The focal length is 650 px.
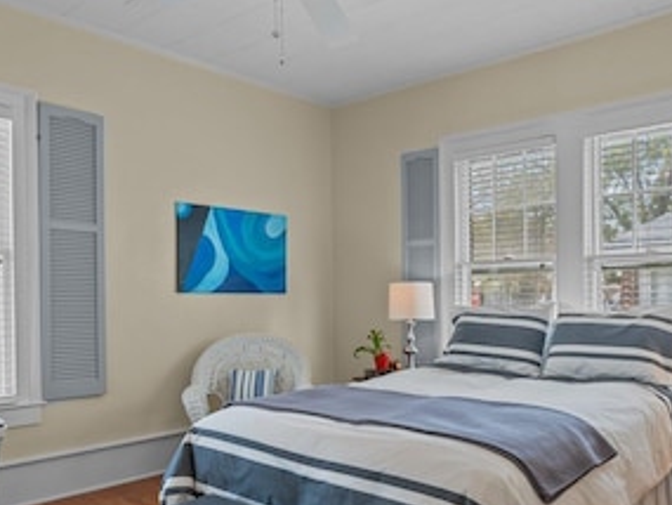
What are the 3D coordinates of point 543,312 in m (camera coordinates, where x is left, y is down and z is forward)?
(-1.35, 0.39, 4.01)

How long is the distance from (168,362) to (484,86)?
2.91m

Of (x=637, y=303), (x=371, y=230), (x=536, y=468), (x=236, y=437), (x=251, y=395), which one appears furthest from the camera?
(x=371, y=230)

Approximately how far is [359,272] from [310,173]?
91 cm

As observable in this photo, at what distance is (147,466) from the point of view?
4.36 metres

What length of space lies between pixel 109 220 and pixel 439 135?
92.1 inches

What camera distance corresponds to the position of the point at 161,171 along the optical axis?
4591mm

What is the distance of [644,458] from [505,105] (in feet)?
9.09

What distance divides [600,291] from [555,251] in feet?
1.31

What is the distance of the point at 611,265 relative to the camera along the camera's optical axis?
3.87 m

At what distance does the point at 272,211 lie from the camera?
5.20m

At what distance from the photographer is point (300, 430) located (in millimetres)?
2361

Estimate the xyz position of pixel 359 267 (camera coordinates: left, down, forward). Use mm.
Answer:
(-228, 145, 5392)

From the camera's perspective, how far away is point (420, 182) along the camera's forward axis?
4944 mm

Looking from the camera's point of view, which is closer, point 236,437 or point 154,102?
point 236,437

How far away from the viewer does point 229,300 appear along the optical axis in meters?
4.90

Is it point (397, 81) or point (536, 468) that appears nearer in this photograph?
point (536, 468)

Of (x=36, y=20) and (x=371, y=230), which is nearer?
(x=36, y=20)

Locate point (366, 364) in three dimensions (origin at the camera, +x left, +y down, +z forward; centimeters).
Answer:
(-28, 94, 530)

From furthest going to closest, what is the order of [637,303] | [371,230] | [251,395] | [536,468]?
[371,230] > [251,395] > [637,303] > [536,468]

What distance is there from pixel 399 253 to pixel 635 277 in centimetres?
187

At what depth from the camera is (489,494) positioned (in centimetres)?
178

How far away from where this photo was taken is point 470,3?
12.2 feet
